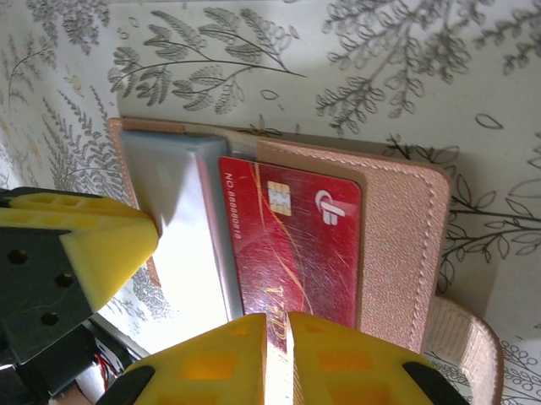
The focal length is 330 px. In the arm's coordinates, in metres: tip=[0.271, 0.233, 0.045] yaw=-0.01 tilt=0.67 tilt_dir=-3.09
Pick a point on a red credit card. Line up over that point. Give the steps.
Red credit card: at (296, 218)
Going straight down, the gripper lands at: (318, 284)
Gap right in the picture ≈ -0.009 m
Gap up in the picture ≈ 0.022 m
Picture right, in the arm's axes = (cos(yaw), sin(yaw)) = (cos(-0.01), sin(-0.01)) = (1.000, -0.010)
Picture up, in the arm's axes = (-sin(yaw), cos(yaw)) = (0.010, 1.000)
Move = gap right × picture right + gap up × picture up = -0.009 × (1.000, -0.010) + 0.022 × (0.010, 1.000) = (-0.009, 0.022) m
Goal = tip + move = (0.271, 0.233) + (-0.009, 0.022) = (0.262, 0.255) m
Distance to move = √((-0.009)² + 0.022²) = 0.024 m
Lined up before moving (within 0.02 m)? 0.024 ≥ 0.02, so no
